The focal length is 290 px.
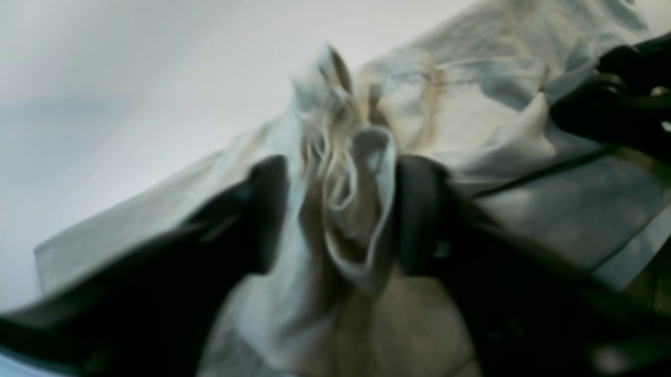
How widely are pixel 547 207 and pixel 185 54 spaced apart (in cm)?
25.0

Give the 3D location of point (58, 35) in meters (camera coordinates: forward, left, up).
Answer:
(0.215, 0.219, 0.121)

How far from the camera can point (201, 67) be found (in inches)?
7.82

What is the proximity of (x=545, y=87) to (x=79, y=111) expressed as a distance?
0.989ft

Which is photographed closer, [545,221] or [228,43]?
[545,221]

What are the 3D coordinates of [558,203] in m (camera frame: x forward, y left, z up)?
(0.150, -0.115, -0.006)

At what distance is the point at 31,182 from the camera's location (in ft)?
0.615

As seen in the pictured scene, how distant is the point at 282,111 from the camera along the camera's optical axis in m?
0.186

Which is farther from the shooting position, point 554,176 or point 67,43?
point 67,43

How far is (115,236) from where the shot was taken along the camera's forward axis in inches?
6.85

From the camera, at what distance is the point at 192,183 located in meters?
0.178

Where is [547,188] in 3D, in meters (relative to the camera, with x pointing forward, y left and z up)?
(0.151, -0.110, 0.002)

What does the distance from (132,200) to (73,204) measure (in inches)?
1.63

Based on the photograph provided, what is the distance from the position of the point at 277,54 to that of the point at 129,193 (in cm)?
13.3

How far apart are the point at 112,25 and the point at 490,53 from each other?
27.0 cm

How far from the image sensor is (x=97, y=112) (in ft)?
0.644

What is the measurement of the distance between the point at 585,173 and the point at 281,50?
0.654ft

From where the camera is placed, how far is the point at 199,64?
0.199 metres

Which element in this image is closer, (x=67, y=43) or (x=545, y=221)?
(x=545, y=221)

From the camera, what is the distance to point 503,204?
5.90 inches

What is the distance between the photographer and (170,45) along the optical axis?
0.205 m
